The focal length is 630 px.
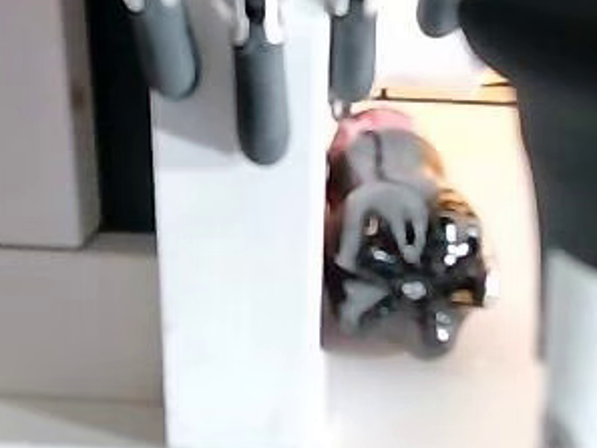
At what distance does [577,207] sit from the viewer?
6.4cm

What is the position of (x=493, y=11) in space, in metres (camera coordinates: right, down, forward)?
(0.020, -0.021, 0.062)

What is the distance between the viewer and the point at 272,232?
16.9 cm

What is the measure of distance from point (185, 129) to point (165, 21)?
0.100ft

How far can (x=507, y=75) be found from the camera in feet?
0.210

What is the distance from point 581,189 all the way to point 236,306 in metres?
0.127

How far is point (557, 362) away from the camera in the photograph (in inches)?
2.95

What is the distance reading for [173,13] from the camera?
0.141 metres

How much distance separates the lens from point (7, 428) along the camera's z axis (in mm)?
211

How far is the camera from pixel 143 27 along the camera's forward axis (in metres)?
0.141

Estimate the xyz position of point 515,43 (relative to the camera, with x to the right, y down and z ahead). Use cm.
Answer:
(2.1, -1.7, 6.0)

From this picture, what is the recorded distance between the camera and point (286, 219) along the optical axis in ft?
0.548

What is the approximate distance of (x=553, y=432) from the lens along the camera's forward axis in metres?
0.079

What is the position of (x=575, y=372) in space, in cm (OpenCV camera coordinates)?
(3.2, 1.7, 7.2)
